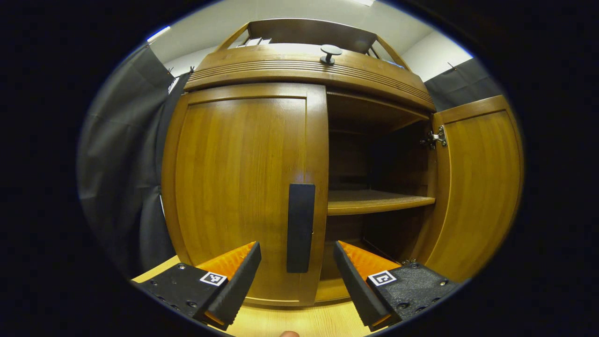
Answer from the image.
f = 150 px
Operator: At what distance from the camera does the dark vertical handle appear, in inches? No need to be exact. Digits only.
Robot: 7
Operator: At what distance from the camera does the wooden shoe cabinet appear, in inches? No need to be exact. Digits only.
Robot: 8
Operator: Is the dark vertical handle's width under 0.61 inches?
Robot: no
